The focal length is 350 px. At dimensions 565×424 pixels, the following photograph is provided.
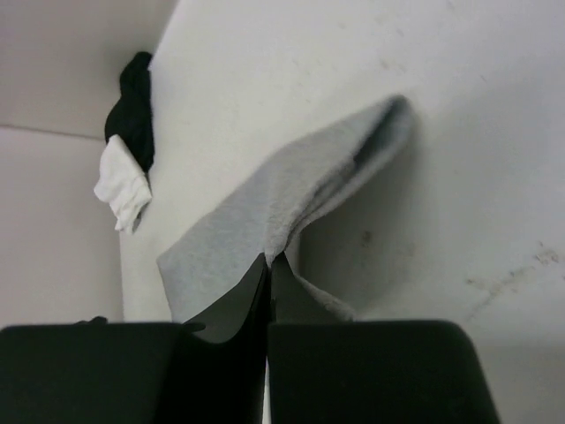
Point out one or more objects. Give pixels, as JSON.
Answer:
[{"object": "cloth", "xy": [266, 208]}]

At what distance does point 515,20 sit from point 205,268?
1.049 feet

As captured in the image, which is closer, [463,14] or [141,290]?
[463,14]

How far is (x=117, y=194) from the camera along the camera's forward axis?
662 millimetres

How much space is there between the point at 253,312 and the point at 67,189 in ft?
3.044

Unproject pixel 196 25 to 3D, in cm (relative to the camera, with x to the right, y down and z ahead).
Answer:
(-11.8, -25.4, 46.1)

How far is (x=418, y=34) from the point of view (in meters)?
0.196

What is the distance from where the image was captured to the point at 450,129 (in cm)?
18.1

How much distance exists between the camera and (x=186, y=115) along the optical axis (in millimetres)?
482

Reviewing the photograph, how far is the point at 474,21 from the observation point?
17.1 cm

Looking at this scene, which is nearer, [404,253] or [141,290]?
[404,253]

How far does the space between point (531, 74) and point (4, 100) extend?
2.962 feet

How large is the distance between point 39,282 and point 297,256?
2.415 ft

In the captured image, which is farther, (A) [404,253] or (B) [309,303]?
(A) [404,253]

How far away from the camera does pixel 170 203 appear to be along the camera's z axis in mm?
528

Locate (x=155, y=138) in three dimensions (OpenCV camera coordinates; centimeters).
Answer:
(-22.0, -13.2, 59.4)

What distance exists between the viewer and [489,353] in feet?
0.539

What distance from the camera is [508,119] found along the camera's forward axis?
159mm
